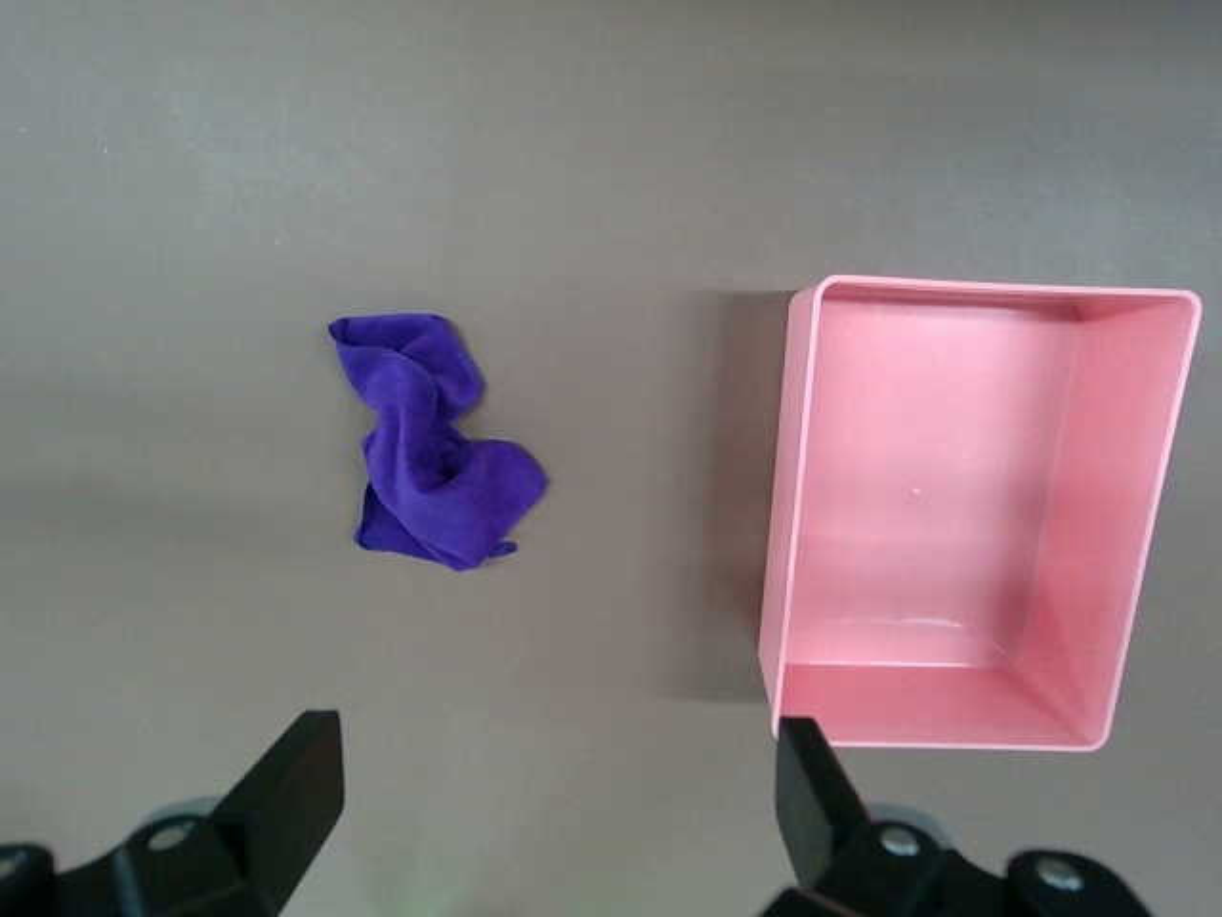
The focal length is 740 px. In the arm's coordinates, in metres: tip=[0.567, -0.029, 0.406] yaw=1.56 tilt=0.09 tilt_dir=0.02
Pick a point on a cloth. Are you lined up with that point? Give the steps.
Cloth: at (447, 495)
Where the gripper would land: (594, 430)
Gap right in the picture ≈ -0.101 m
Gap up in the picture ≈ -0.033 m
Picture right, in the arm's axes = (cos(yaw), sin(yaw)) = (cos(1.56), sin(1.56)) = (0.011, 1.000)
Picture up, in the arm's axes = (-sin(yaw), cos(yaw)) = (-1.000, 0.011)
Move = gap right × picture right + gap up × picture up = -0.101 × (0.011, 1.000) + (-0.033) × (-1.000, 0.011) = (0.032, -0.101) m
Goal = tip + move = (0.567, -0.029) + (0.032, -0.101) = (0.599, -0.130) m
Distance to move = √(0.032² + (-0.101)²) = 0.106 m
Lined up (within 0.02 m)? 0.106 ≥ 0.02, so no
